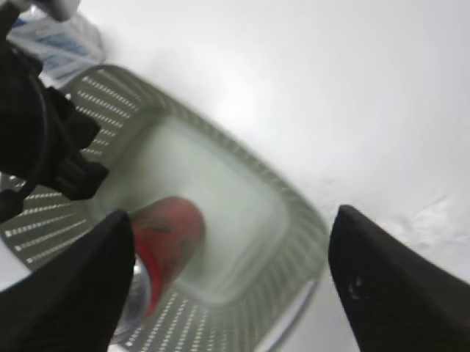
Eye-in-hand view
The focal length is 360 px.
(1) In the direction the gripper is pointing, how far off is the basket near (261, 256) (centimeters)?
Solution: approximately 20.6 cm
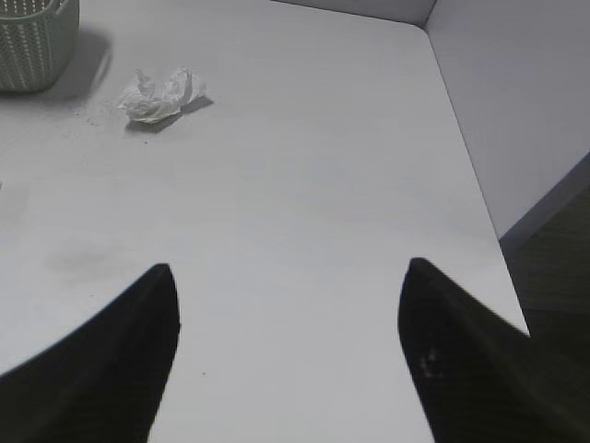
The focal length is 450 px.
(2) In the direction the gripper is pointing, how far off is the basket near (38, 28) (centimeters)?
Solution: approximately 34.2 cm
